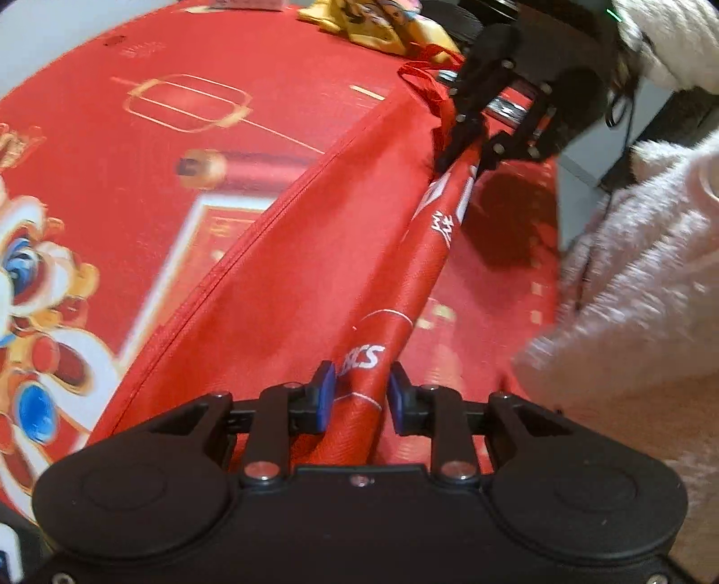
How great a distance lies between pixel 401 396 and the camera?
0.116 m

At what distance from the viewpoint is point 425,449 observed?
0.166 metres

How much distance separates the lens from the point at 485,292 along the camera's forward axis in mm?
224

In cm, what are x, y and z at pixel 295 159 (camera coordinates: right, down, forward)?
(-5.1, -10.9, 24.0)

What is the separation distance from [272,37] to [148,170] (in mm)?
315

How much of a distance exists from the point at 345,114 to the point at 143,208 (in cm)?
19.9

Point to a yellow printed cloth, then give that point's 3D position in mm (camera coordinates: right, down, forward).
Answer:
(377, 27), at (23, -404, 377)

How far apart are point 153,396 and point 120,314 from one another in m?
0.053

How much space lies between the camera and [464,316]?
21.0 centimetres

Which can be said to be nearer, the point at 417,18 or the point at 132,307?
the point at 132,307

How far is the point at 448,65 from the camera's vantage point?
0.385m

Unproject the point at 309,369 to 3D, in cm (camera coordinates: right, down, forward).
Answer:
(-2.7, 3.5, 17.3)

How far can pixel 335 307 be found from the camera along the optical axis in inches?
7.59

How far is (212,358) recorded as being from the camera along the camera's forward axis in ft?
0.526

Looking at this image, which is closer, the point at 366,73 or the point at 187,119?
the point at 187,119

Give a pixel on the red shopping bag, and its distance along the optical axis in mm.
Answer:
(279,287), 188 mm

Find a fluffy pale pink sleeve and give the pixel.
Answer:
(637, 269)

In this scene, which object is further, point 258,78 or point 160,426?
point 258,78

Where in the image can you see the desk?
[134, 148]

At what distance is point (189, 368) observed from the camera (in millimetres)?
154

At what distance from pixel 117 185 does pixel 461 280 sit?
0.257 metres
